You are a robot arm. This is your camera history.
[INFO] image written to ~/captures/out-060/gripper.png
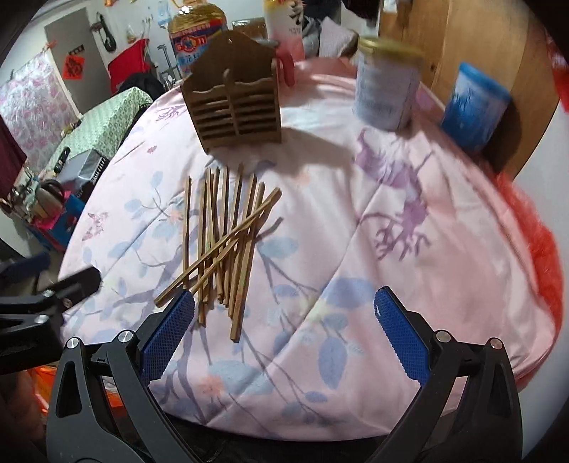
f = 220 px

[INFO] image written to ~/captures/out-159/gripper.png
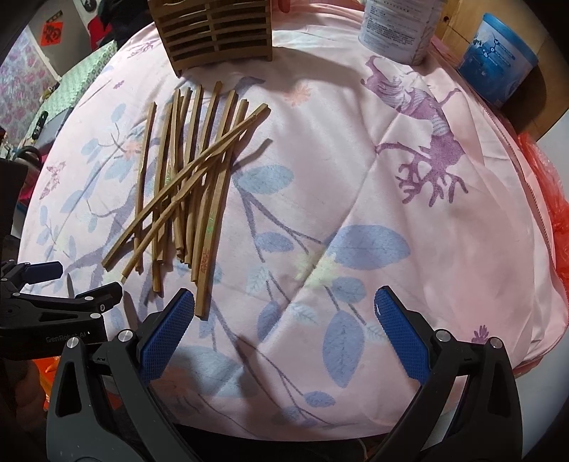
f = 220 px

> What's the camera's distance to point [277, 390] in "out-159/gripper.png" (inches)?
4.7 inches
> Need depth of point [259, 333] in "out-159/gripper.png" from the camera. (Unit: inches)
5.4 inches
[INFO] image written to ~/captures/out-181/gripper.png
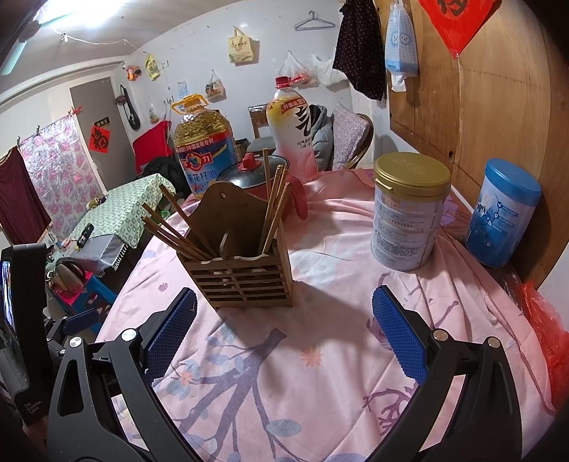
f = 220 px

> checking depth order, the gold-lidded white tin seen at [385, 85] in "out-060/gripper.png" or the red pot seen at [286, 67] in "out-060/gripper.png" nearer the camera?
The gold-lidded white tin
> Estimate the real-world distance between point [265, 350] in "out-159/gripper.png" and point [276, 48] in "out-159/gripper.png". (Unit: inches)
14.4 inches
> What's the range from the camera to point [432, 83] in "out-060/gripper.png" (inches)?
19.3 inches
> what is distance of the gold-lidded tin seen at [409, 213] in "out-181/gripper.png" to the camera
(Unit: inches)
10.9 inches
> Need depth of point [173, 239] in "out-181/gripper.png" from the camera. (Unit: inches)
10.4 inches
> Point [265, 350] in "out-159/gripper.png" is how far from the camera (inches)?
5.2 inches
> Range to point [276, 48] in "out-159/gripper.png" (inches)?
9.6 inches
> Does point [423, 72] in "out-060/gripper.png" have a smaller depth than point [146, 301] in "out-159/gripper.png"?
No
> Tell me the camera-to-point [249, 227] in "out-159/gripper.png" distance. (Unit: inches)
6.4 inches
